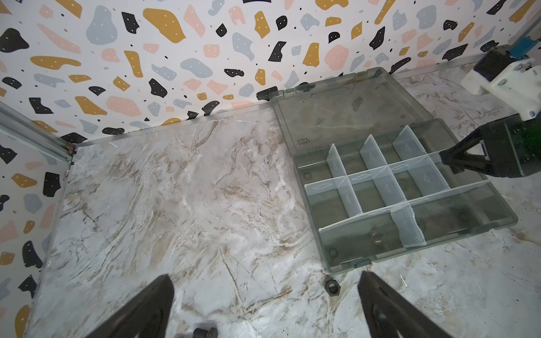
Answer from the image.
The black hex nut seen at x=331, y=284's position minus the fingertip position, in camera axes x forward, y left, z up, units of m: what is it?
(0.214, -0.105, -0.111)

